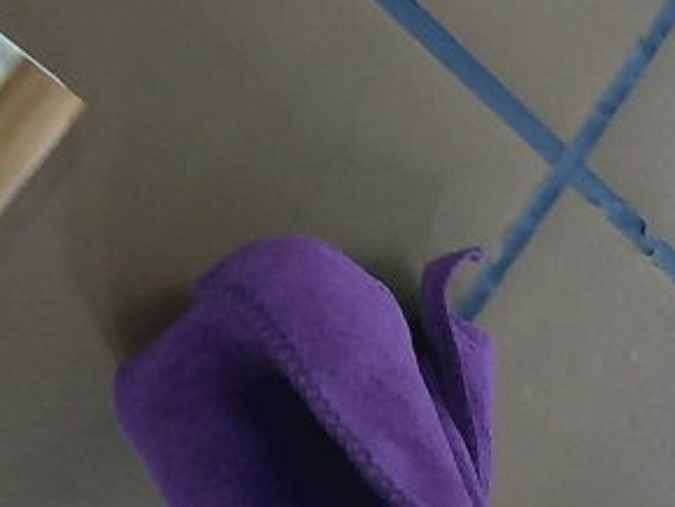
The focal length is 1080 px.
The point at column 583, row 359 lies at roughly 42 centimeters from the camera.
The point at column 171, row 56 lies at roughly 34 centimeters from the camera.
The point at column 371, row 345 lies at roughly 29 centimeters from the camera.
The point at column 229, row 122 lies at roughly 35 centimeters from the camera.
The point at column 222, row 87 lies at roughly 34 centimeters from the camera.
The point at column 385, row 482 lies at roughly 25 centimeters from the camera.
